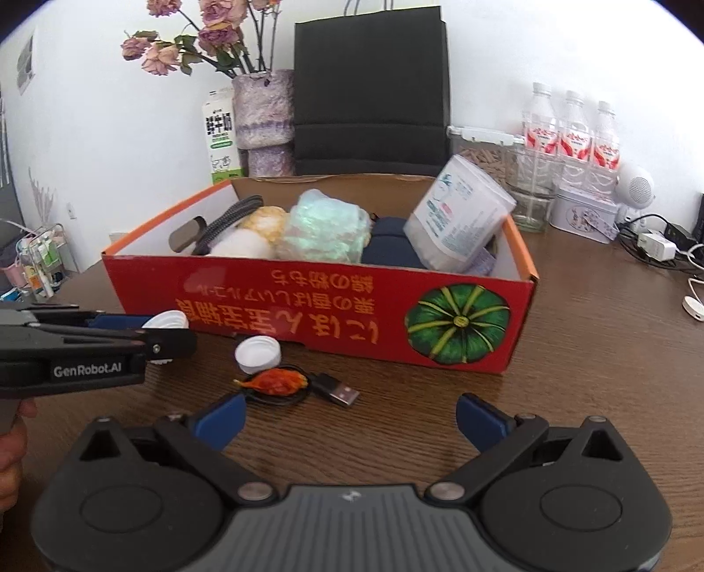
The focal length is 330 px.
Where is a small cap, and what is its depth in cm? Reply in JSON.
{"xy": [260, 352], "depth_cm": 20.9}
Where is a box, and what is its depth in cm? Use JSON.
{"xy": [379, 312], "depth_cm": 18.5}
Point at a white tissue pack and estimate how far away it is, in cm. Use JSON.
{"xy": [465, 205], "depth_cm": 21.6}
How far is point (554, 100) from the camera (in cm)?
37.8
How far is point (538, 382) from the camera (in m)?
0.19
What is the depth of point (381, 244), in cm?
27.2
